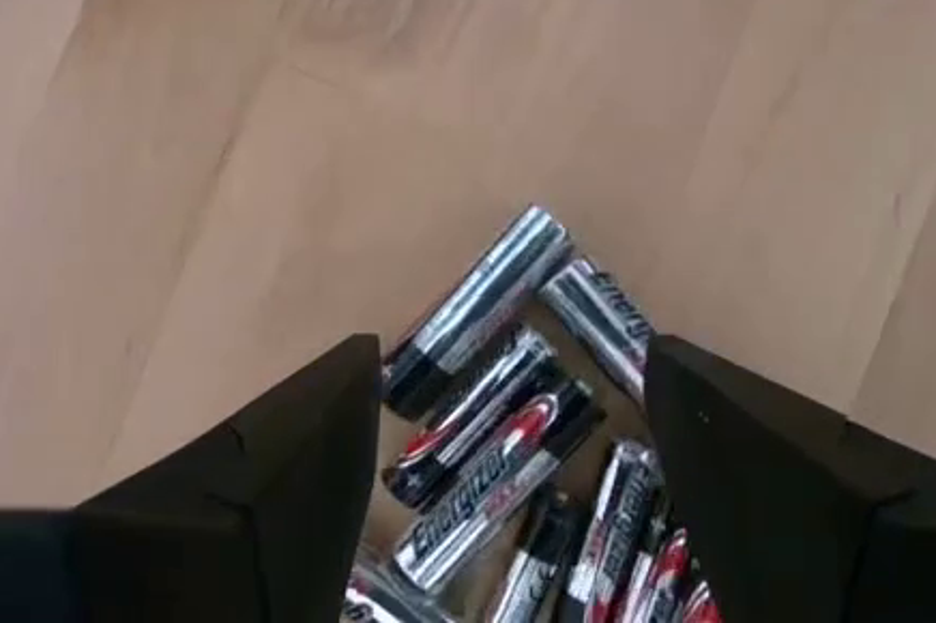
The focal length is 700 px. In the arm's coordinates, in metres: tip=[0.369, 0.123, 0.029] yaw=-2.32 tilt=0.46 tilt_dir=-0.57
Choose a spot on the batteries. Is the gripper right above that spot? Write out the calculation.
Batteries: at (503, 430)
Where the gripper would land: (530, 354)
Gap right in the picture ≈ -0.006 m
Gap up in the picture ≈ -0.016 m
Picture right, in the arm's axes = (cos(yaw), sin(yaw)) = (cos(-2.32), sin(-2.32)) = (-0.681, -0.732)
Picture up, in the arm's axes = (-sin(yaw), cos(yaw)) = (0.732, -0.681)
Move = gap right * picture right + gap up * picture up = -0.006 * (-0.681, -0.732) + (-0.016) * (0.732, -0.681) = (-0.008, 0.015) m
Target = tip + move = (0.369, 0.123) + (-0.008, 0.015) = (0.361, 0.138) m
Distance to move = sqrt((-0.008)^2 + 0.015^2) = 0.017 m
Lined up (within 0.02 m)? 0.017 < 0.02, so yes
